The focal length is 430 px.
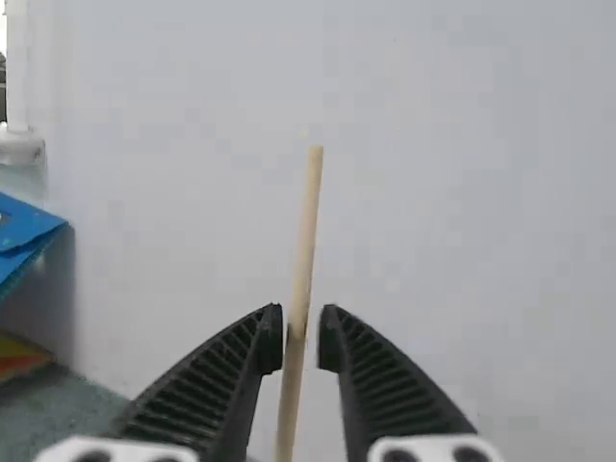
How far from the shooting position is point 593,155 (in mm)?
274

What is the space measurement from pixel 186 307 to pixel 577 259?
34.6 cm

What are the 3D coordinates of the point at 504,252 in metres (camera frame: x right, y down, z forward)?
(0.132, 0.015, 0.306)

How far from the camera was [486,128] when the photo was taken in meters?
0.296

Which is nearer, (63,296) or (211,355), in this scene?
(211,355)

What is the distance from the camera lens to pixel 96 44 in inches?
16.52

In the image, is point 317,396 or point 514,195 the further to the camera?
point 317,396

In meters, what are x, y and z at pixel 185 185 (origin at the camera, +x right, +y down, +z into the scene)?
(-0.125, -0.044, 0.412)

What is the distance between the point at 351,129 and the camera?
0.335 m

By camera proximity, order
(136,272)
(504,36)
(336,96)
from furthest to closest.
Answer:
1. (136,272)
2. (336,96)
3. (504,36)

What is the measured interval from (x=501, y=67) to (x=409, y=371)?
0.840ft

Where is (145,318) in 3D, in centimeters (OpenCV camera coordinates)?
(-18.4, 9.3, 46.8)

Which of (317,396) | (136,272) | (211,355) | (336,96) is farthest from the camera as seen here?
(136,272)

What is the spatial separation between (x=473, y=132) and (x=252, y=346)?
0.249 m

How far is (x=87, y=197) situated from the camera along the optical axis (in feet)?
1.530

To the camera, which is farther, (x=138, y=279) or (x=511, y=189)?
(x=138, y=279)

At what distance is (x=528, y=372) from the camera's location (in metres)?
0.314

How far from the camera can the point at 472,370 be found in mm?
332

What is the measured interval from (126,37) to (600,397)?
1.591 ft

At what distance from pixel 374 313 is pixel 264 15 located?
0.255 meters

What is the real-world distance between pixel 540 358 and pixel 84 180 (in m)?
0.457

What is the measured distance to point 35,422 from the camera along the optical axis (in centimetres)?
44.4

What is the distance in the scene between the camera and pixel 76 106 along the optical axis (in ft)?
1.462
